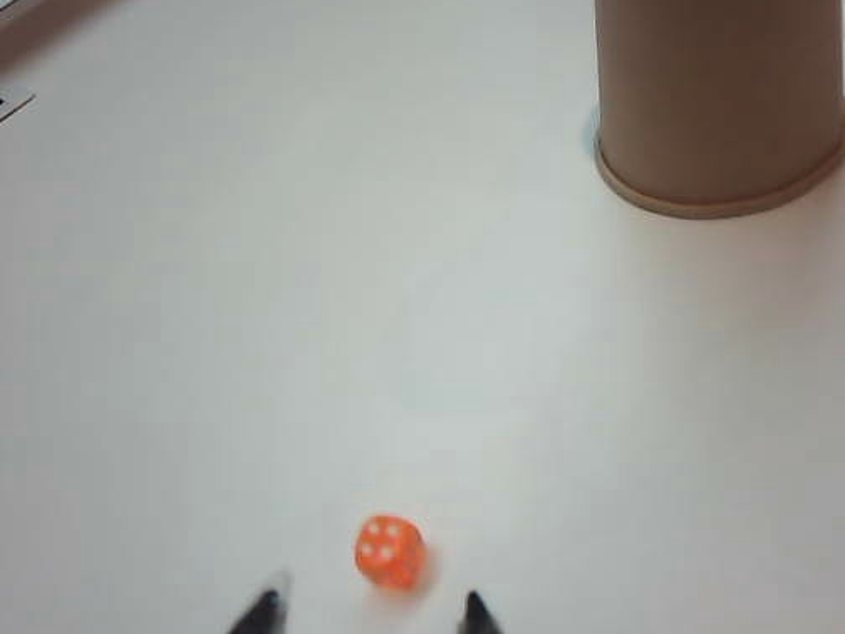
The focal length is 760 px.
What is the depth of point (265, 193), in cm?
28.2
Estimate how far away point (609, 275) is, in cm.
20.9
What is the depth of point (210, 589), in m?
0.182
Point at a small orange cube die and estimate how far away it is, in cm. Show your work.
Position in the image: (389, 549)
Edge pixels: (356, 542), (424, 560)
Span in the image = √((424 − 356)² + (560 − 542)²) = 70 px
Actual span ≈ 1.5 cm
Distance = focal length × actual span ÷ span in the image = 760 × 1.5 ÷ 70 = 16.3 cm
